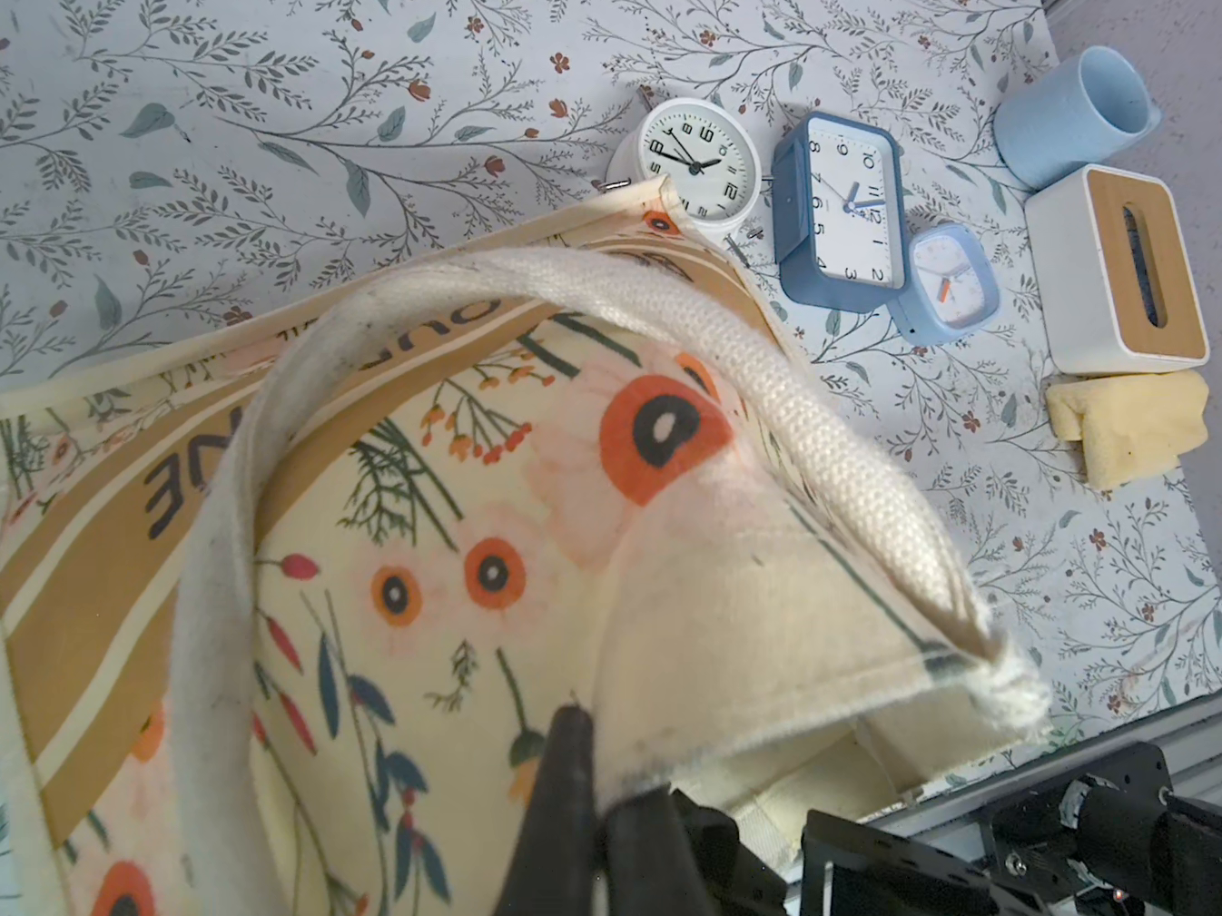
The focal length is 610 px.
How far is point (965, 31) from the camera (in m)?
0.632
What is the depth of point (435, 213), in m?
0.422
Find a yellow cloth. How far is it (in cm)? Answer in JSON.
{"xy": [1135, 416], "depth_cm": 57.1}
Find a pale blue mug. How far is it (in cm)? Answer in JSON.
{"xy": [1069, 121], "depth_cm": 55.8}
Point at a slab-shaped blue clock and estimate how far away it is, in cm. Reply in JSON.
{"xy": [839, 171], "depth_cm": 49.7}
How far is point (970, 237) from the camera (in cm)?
53.1
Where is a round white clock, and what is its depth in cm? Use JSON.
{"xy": [687, 143], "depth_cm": 44.4}
